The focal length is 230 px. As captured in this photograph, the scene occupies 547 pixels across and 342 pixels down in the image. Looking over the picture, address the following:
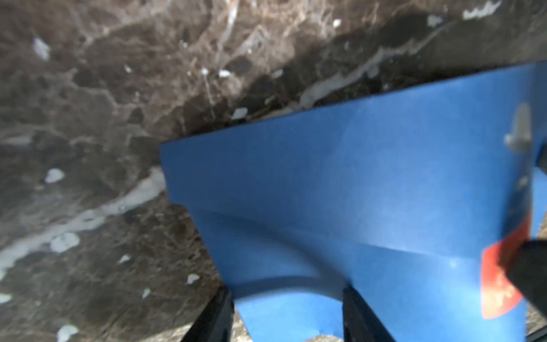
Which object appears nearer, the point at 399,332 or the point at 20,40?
the point at 20,40

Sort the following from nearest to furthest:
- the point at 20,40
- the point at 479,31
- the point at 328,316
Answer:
the point at 20,40 → the point at 479,31 → the point at 328,316

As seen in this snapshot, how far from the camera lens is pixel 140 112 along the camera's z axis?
62mm

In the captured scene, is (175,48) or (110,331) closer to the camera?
(175,48)

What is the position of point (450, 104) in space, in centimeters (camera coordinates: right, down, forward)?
(5.9, -2.1, 7.3)

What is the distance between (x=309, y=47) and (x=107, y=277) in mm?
92

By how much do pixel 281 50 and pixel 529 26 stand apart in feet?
0.325

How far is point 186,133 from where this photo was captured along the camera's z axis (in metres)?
0.066

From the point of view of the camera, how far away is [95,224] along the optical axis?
6.9cm

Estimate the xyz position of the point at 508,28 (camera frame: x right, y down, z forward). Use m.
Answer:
(0.087, -0.050, 0.080)

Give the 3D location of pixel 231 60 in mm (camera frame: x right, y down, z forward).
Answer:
(-11, -29, 63)

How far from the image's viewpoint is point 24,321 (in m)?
0.073

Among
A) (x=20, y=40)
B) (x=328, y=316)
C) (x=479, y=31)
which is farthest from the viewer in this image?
(x=328, y=316)

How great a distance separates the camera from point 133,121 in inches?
2.45

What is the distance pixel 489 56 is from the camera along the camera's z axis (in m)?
0.082

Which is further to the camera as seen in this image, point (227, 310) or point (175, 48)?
point (227, 310)

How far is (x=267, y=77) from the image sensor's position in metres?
0.066

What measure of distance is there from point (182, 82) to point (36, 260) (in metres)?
0.064

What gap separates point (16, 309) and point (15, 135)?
0.168 ft

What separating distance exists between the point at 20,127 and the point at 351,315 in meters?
0.108

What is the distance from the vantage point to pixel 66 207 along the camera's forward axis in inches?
2.57

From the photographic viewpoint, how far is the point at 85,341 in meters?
0.080

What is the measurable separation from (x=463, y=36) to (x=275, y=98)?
0.071 metres
